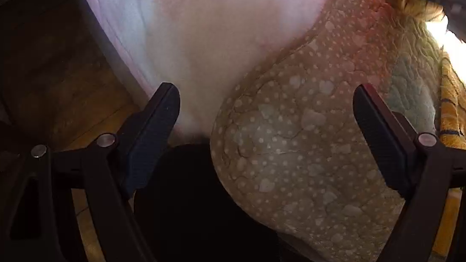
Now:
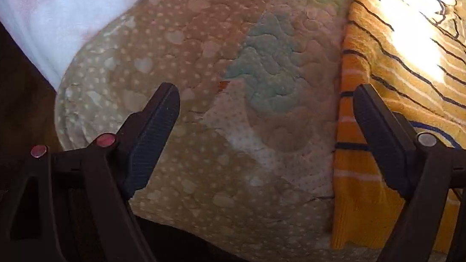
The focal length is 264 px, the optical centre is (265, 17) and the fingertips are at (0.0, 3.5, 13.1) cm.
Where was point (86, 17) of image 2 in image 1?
[265, 28]
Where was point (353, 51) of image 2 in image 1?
[449, 100]
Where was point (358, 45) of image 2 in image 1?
[451, 96]
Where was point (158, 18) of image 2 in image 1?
[333, 45]
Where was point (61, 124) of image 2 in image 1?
[221, 134]
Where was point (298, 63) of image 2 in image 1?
[418, 103]
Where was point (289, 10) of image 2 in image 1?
[410, 58]
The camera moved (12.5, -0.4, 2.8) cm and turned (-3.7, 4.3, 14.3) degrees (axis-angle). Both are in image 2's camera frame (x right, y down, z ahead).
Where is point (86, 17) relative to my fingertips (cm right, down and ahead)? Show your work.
Same point in image 1: (265, 28)
Lens distortion: too large to triangulate
Depth ≈ 17.1 cm
Right of the camera ≈ -13.9 cm
Down from the camera ≈ 0.0 cm
From the fingertips = (right, down, depth) - fingertips = (-13.9, 0.0, 17.1) - (0.0, 3.5, 13.1) = (-13.9, -3.5, 4.0) cm
Between the fingers? no
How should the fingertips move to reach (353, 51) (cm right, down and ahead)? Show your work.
Same point in image 1: (449, 100)
Lens distortion: too large to triangulate
Depth ≈ 22.3 cm
Right of the camera ≈ 7.8 cm
Down from the camera ≈ 3.0 cm
From the fingertips = (right, down, depth) - fingertips = (7.8, 3.0, 22.3) - (0.0, 3.5, 13.1) = (7.8, -0.5, 9.2) cm
Between the fingers? no
